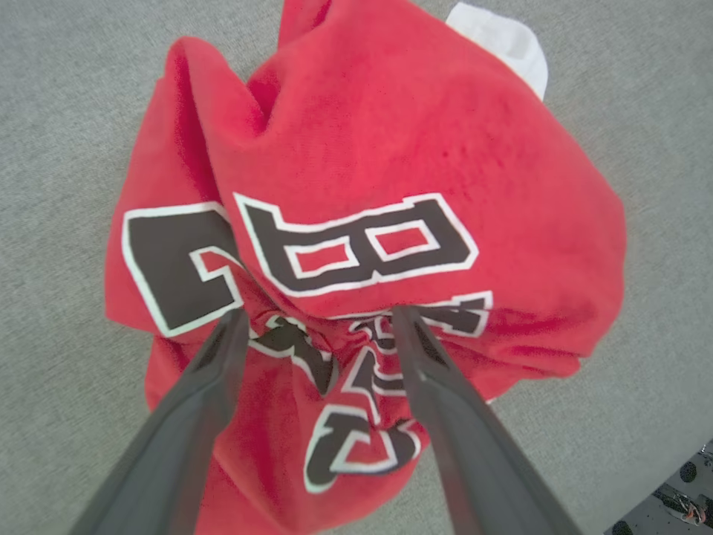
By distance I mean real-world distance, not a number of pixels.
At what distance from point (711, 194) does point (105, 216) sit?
0.359m

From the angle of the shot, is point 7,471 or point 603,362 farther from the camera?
point 603,362

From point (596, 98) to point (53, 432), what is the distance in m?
0.346

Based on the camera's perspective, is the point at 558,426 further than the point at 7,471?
Yes

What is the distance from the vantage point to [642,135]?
0.228 m

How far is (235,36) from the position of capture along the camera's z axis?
0.635 feet

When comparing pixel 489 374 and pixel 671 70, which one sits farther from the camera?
pixel 671 70

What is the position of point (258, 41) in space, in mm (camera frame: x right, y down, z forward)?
(-55, -126, 194)

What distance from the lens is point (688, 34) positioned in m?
0.249

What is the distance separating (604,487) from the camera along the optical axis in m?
0.211

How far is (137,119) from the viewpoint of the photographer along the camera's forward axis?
0.588ft

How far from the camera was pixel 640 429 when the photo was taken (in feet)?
0.715

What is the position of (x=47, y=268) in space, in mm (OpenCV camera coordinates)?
(-152, 1, 163)

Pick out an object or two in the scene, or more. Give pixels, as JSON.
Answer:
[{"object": "garment", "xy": [388, 148]}]

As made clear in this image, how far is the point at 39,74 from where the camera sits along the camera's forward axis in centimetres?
17.7

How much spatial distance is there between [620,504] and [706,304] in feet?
0.430

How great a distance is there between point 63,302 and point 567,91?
299 millimetres

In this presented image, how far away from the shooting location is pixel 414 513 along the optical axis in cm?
18.9
